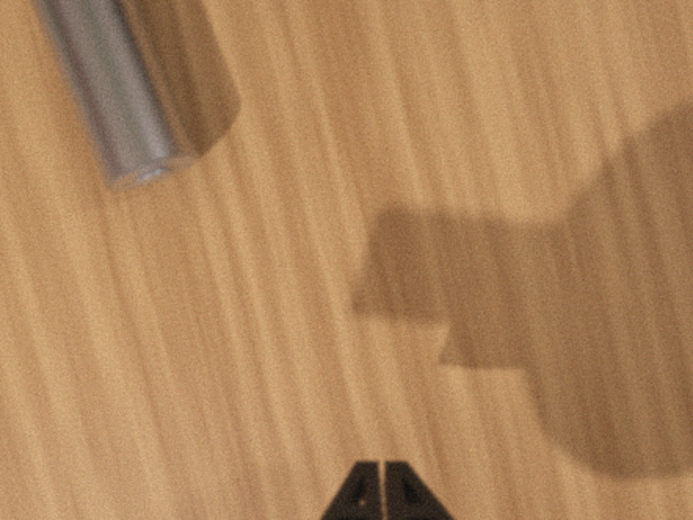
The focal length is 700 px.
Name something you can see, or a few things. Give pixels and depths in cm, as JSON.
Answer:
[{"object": "battery", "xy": [93, 25], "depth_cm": 13.9}]

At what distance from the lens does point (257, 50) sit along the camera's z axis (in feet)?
0.51

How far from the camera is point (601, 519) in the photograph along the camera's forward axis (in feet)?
0.50

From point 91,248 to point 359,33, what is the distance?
7.8cm

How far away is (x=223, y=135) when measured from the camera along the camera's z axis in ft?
0.52

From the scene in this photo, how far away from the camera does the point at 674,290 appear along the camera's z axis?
0.485ft

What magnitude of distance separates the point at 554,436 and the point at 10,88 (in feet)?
0.48

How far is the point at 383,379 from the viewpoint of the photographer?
0.16 m

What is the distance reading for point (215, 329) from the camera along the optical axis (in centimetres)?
16.0

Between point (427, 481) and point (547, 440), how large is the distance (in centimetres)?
2.8

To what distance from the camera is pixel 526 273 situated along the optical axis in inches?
5.95

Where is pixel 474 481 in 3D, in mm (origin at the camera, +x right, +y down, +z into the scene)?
(28, 49, 154)

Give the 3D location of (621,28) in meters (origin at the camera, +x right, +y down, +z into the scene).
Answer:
(0.056, -0.047, 0.147)

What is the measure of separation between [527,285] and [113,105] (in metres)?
0.09

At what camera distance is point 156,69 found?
14.4cm
